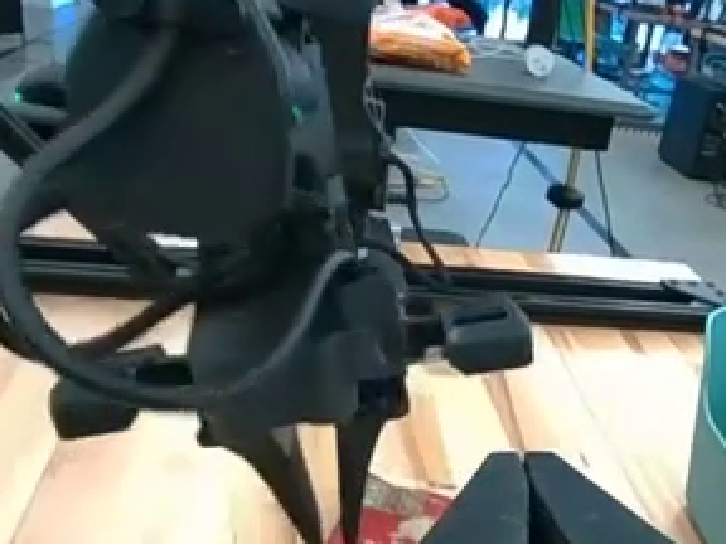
Is the distance from the camera to pixel (x=414, y=477) greater than the distance to pixel (x=243, y=366)? yes
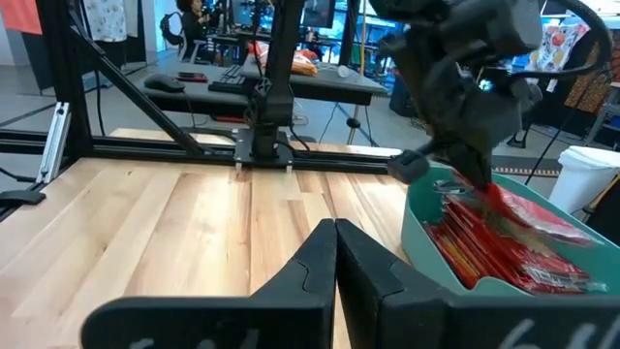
Is the distance from the camera to pixel (x=113, y=221) greater than the distance to pixel (x=135, y=287)? yes
